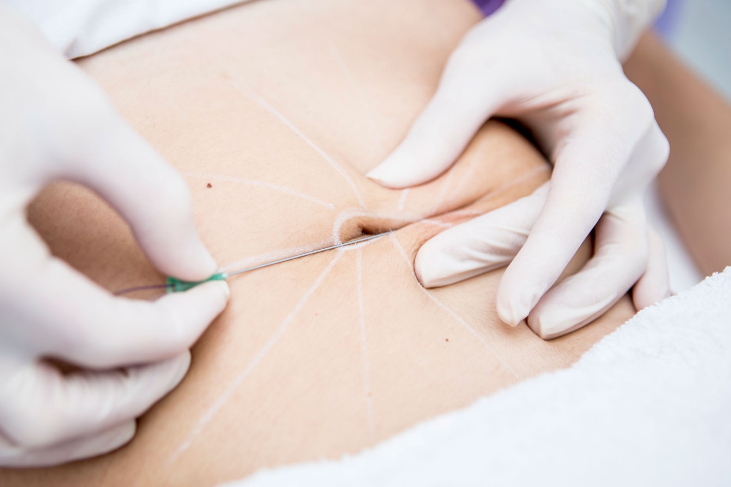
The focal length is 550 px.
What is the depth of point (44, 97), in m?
0.120
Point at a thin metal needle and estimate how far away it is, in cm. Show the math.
Pixel: (249, 268)
Edge pixels: (116, 296), (390, 233)
Size in pixels = √((390 - 116)² + (296 - 233)²) = 281 px
Real size ≈ 7.8 cm
Distance from the camera = focal length · real size / size in pixels = 550 · 7.8 / 281 = 15.3 cm
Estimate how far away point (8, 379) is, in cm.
11.9
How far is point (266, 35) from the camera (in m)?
0.208
